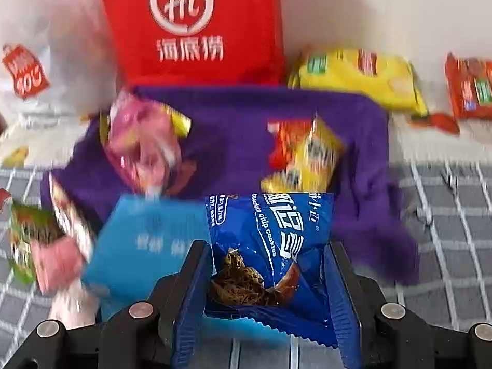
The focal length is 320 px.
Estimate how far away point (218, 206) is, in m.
0.125
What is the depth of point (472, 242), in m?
0.252
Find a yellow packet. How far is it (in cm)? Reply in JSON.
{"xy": [383, 78], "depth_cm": 40.4}
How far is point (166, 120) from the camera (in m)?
0.309
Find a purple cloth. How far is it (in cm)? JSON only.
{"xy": [230, 141], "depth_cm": 37.1}
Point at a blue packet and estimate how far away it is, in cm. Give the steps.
Location: (268, 240)
Edges: (271, 193), (271, 327)
Apparent span = 327 - 193 = 134 px
True span ~ 5.1 cm
Depth = focal length * true span / apparent span = 320 * 5.1 / 134 = 12.2 cm
